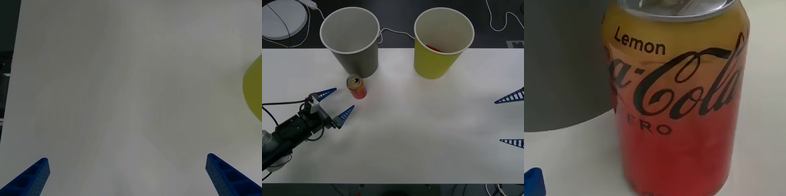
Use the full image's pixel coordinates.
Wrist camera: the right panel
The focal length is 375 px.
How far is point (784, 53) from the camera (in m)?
0.331
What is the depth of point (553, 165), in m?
0.233
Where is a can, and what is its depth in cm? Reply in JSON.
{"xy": [676, 83], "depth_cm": 14.8}
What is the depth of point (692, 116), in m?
0.161
